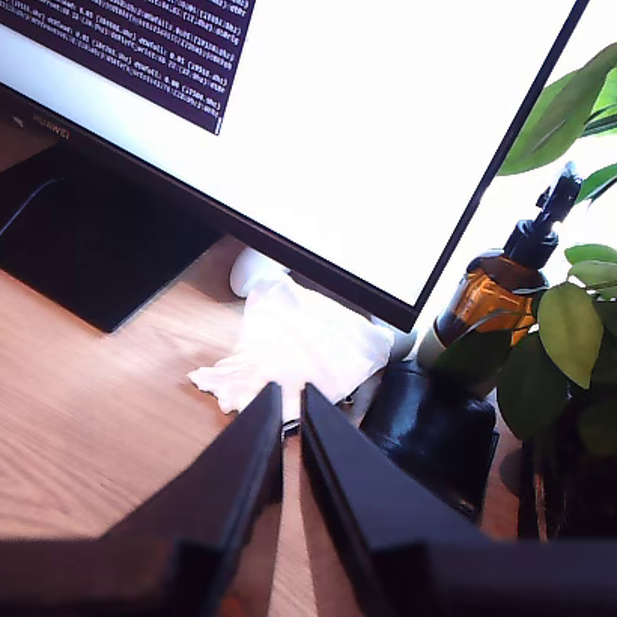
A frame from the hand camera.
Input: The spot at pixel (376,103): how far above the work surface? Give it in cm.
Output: 23.3
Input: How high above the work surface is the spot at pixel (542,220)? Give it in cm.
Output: 16.1
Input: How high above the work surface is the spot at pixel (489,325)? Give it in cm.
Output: 8.7
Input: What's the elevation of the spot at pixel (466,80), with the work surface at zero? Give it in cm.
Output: 26.3
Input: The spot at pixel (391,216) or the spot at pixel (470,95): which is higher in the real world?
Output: spot at pixel (470,95)
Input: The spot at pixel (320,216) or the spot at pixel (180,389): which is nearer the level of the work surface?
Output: spot at pixel (180,389)
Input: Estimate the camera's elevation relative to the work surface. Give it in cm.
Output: 37.7
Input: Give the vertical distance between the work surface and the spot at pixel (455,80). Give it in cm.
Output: 26.0
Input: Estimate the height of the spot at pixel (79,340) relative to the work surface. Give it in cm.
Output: 0.0
